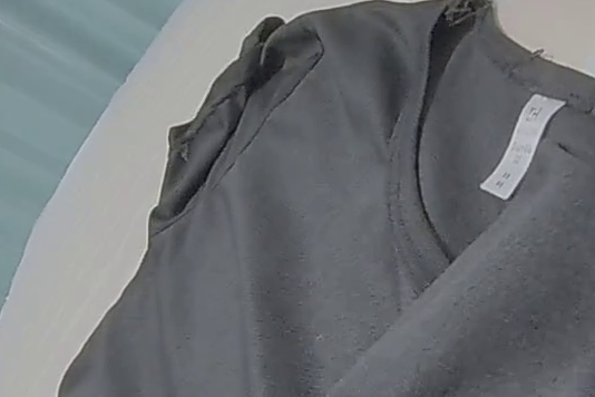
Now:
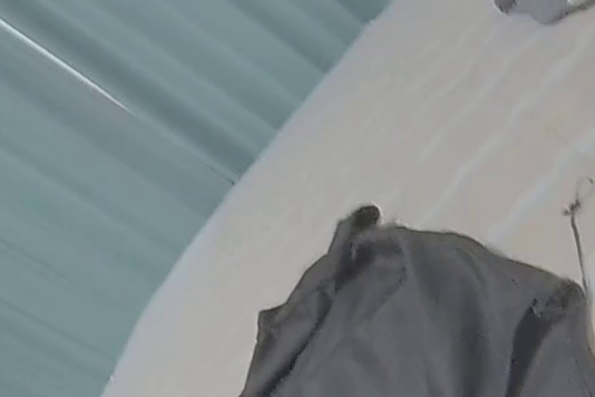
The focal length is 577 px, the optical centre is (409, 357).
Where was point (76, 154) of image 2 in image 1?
out of view
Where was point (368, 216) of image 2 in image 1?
[274, 25]
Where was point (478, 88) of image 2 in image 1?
out of view
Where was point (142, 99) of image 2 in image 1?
[20, 12]
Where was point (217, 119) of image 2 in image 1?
[100, 27]
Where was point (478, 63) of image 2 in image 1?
out of view
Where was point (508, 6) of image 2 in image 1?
out of view
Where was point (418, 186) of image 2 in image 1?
out of view
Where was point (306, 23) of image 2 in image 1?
out of view
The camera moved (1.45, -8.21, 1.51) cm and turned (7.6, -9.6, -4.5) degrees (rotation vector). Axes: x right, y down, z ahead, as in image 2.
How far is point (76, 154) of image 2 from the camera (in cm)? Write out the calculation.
Match in image 1: out of view, so can't triangulate
Estimated depth: about 157.0 cm
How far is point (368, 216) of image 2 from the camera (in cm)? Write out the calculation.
Match in image 1: (274, 25)
Lens distortion: too large to triangulate
Estimated depth: about 36.7 cm
